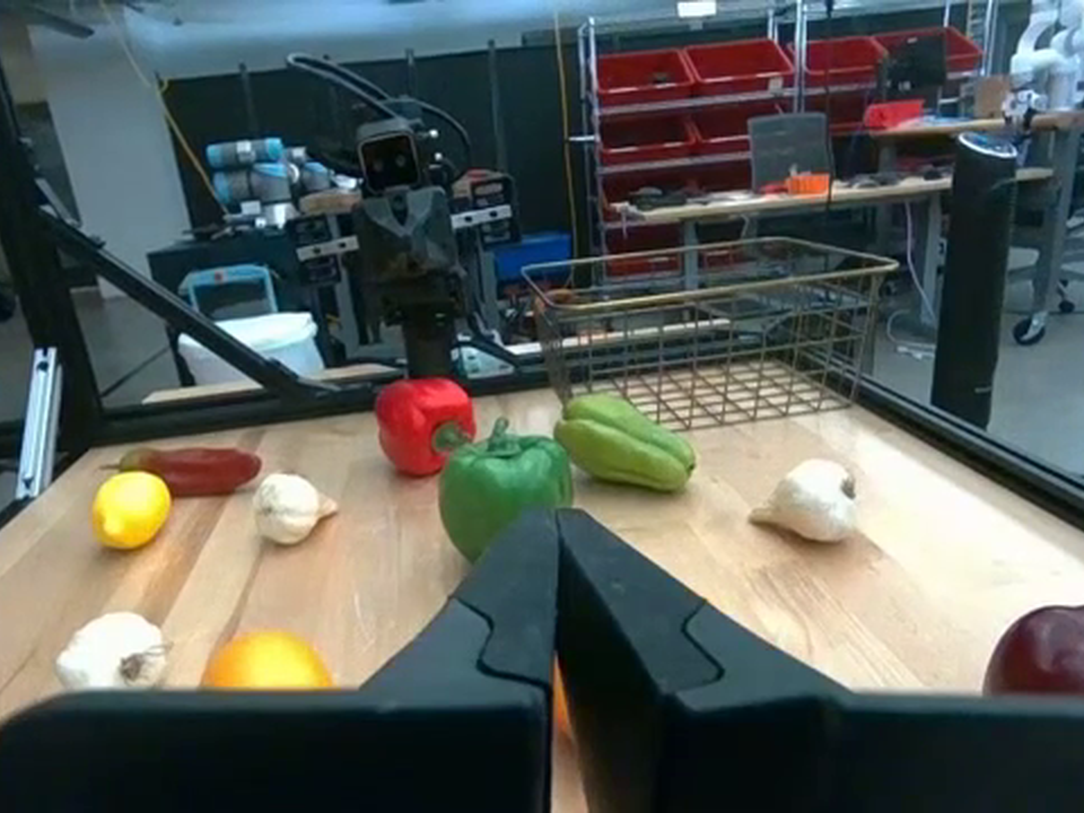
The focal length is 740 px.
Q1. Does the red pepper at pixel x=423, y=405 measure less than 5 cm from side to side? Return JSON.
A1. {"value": false}

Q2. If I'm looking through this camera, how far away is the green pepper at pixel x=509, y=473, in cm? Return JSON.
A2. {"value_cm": 40.7}

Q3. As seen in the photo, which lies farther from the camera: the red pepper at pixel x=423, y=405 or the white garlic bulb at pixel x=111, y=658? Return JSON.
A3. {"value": "red pepper"}

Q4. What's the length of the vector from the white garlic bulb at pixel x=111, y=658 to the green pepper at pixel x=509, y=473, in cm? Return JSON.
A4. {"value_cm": 21.7}

